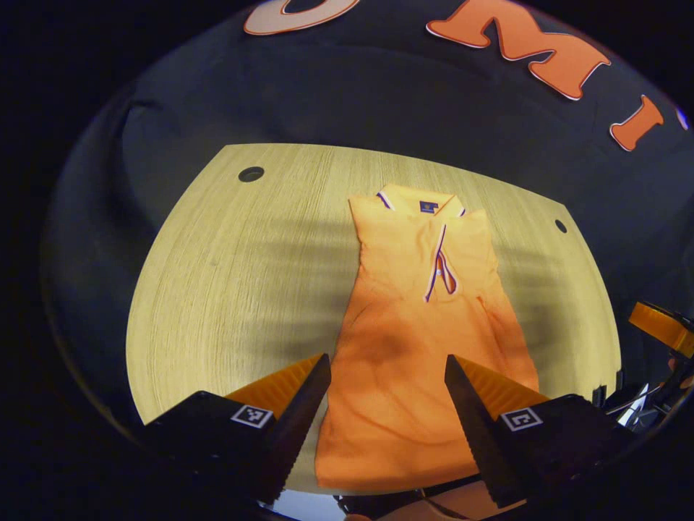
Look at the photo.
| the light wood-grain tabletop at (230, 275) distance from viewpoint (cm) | 33 |
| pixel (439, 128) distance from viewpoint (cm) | 39 |
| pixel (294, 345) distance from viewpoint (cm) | 27 |
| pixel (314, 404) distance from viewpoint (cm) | 11 |
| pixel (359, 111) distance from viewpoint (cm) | 38 |
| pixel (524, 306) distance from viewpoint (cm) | 32 |
